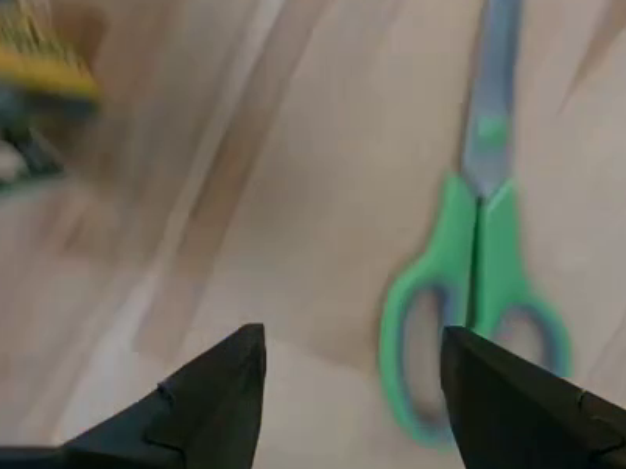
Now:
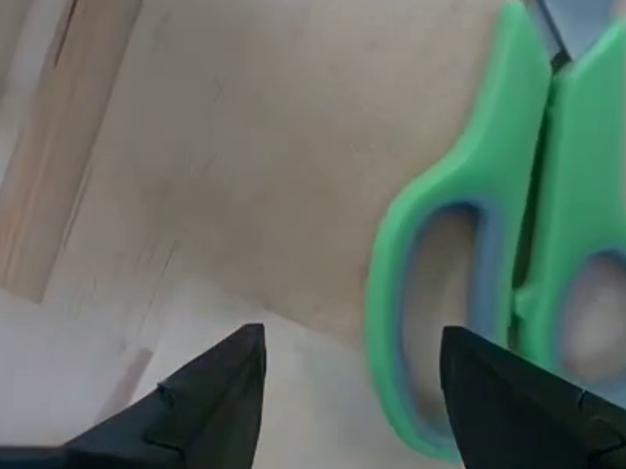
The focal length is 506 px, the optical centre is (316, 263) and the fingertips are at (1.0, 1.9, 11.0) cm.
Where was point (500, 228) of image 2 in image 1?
[457, 299]
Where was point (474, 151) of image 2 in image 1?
[437, 253]
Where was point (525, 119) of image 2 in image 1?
[464, 234]
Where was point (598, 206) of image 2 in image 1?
[511, 275]
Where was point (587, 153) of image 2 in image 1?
[501, 254]
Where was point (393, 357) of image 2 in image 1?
[401, 380]
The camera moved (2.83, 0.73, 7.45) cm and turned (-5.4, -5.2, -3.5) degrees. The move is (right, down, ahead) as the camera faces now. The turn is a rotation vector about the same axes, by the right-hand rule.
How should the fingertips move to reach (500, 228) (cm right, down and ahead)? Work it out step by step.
Match in image 1: (457, 299)
Lens distortion: small
With the camera's turn undone = (457, 299) rotated by (5.4, 5.2, 3.5) degrees = (506, 262)
Shift in y = 262 − 228 = 34 px
Pixels from centre = 262 − 263 = -1 px
Depth = (focal length × move down − pixels from centre × move ahead) / shift = (506 × 0.73 − (-1) × 7.45) / 34 = (369.38 − (-7.45)) / 34 = 376.83 / 34 = 11.1 cm
Right of the camera = (x − centre x) × depth / focal length = (500 − 316) × 11.1 / 506 = 4.0 cm
Down from the camera = (y − centre y) × depth / focal length = (228 − 263) × 11.1 / 506 = -0.8 cm
Offset = (right, down, depth) − fingertips = (4.0, -0.8, 11.1) − (1.0, 1.9, 11.0) = (3.0, -2.7, 0.1) cm
Between the fingers? no
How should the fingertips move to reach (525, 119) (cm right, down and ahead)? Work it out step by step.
Match in image 1: (464, 234)
Lens distortion: small
With the camera's turn undone = (464, 234) rotated by (5.4, 5.2, 3.5) degrees = (520, 195)
Shift in y = 195 − 119 = 76 px
Pixels from centre = 195 − 263 = -68 px
Depth = (focal length × move down − pixels from centre × move ahead) / shift = (506 × 0.73 − (-68) × 7.45) / 76 = (369.38 − (-506.6)) / 76 = 875.98 / 76 = 11.5 cm
Right of the camera = (x − centre x) × depth / focal length = (525 − 316) × 11.5 / 506 = 4.8 cm
Down from the camera = (y − centre y) × depth / focal length = (119 − 263) × 11.5 / 506 = -3.3 cm
Offset = (right, down, depth) − fingertips = (4.8, -3.3, 11.5) − (1.0, 1.9, 11.0) = (3.8, -5.2, 0.5) cm
Between the fingers? no
